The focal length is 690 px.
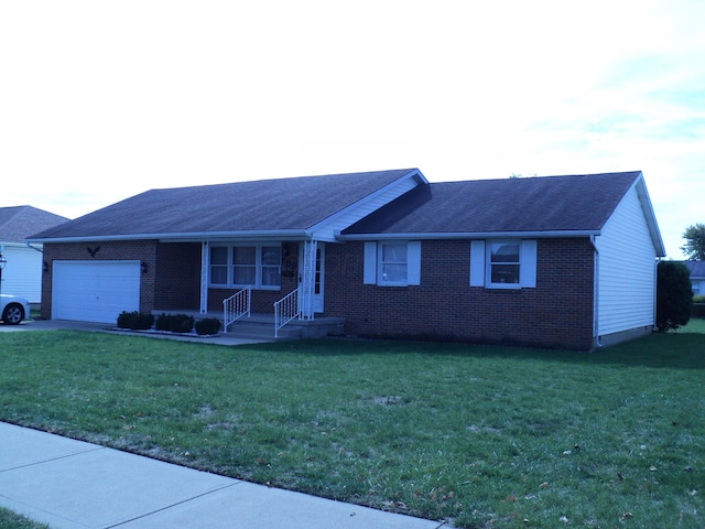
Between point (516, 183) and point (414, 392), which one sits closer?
point (414, 392)

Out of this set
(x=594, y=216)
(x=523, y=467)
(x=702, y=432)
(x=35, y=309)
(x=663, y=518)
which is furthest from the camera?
(x=35, y=309)

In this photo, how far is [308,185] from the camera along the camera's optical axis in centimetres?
2372

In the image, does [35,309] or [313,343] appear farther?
[35,309]

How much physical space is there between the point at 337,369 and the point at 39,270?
2309 centimetres

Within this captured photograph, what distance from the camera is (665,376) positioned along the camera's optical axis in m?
11.9

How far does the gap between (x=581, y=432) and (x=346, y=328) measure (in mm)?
11775

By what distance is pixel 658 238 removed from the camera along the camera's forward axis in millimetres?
23109

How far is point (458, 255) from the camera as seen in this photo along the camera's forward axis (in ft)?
57.3

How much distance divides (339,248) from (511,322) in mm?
5255

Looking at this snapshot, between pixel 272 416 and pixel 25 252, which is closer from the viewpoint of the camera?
pixel 272 416

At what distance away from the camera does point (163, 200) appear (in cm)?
2630

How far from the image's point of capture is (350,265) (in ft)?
62.4

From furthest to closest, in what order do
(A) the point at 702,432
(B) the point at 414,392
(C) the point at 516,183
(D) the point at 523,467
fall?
(C) the point at 516,183 > (B) the point at 414,392 > (A) the point at 702,432 > (D) the point at 523,467

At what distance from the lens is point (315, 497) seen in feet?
18.6

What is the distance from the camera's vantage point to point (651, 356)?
15.2 metres

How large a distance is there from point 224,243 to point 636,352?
11821mm

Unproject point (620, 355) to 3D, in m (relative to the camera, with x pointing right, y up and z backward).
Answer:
(5.94, -2.01, -15.22)

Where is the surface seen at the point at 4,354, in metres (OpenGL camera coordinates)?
(-6.58, -1.70, -13.01)

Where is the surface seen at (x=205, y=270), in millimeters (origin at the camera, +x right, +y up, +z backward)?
(-4212, -174, -19688)

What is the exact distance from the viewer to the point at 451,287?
17547 millimetres

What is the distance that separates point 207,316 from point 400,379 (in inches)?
373

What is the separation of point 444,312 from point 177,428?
35.6 ft
